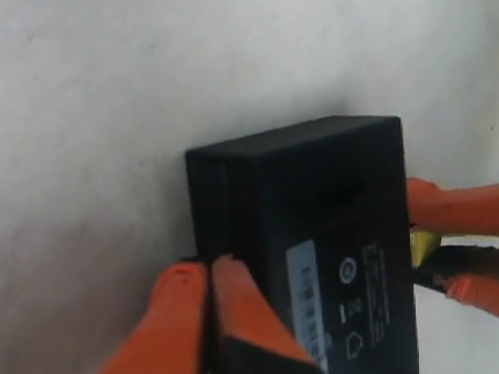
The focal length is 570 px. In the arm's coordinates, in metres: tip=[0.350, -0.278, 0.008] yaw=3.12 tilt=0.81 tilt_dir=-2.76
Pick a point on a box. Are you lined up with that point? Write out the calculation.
Box: pixel (312, 207)
Where the gripper would land if it went straight down: (178, 287)
Gap right in the image ≈ 0.018 m
Gap up in the image ≈ 0.019 m
Image right, in the arm's axes = (cos(yaw), sin(yaw)) = (cos(3.12), sin(3.12)) = (-1.000, 0.022)
Image up, in the arm's axes = (-sin(yaw), cos(yaw)) = (-0.022, -1.000)
Move = gap right × image right + gap up × image up = 0.018 × (-1.000, 0.022) + 0.019 × (-0.022, -1.000) = (-0.018, -0.019) m
New position = tip + move = (0.350, -0.278) + (-0.018, -0.019) = (0.332, -0.297) m
Distance to move = √((-0.018)² + (-0.019)²) = 0.026 m
Lined up (within 0.02 m)? 0.026 ≥ 0.02, so no
